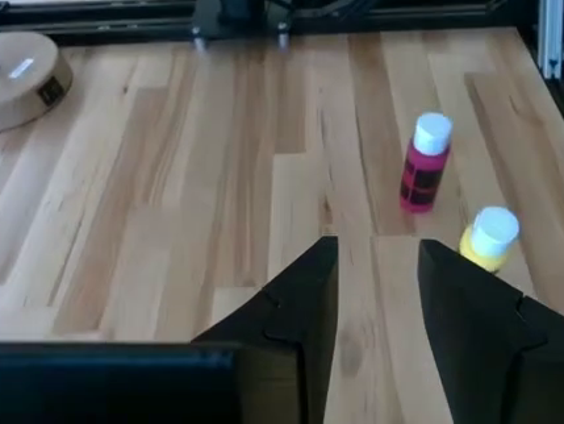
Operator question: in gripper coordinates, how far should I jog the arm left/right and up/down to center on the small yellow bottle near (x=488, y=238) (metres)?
right: 0.083; down: 0.066
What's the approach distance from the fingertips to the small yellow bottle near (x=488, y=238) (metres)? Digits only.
0.147
